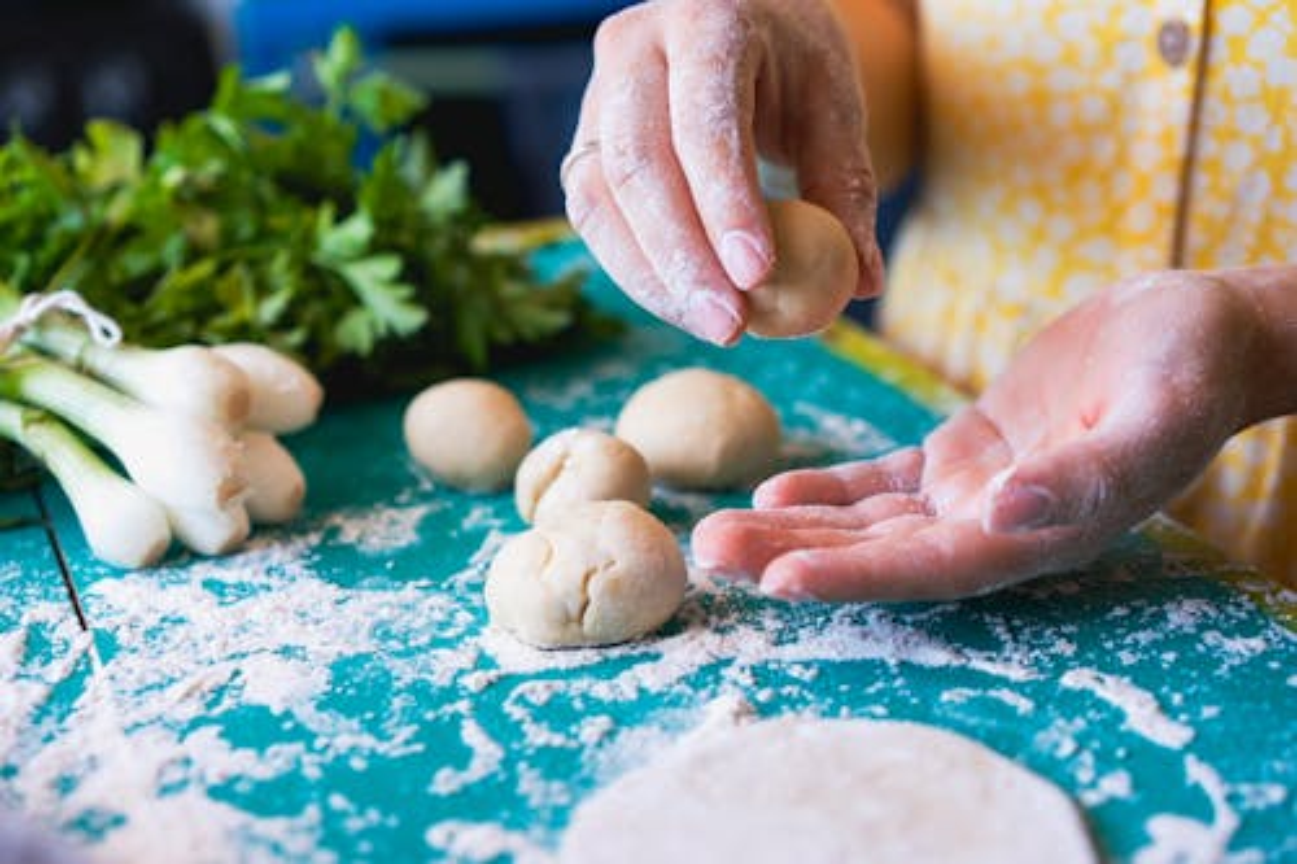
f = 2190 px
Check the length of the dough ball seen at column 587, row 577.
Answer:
Roughly 53 millimeters.
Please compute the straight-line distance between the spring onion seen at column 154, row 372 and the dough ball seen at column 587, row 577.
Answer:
Estimated: 162 millimeters.
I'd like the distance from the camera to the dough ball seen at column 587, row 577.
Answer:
Somewhere near 577 millimeters.
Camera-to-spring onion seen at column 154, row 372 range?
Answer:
653 millimeters from the camera.
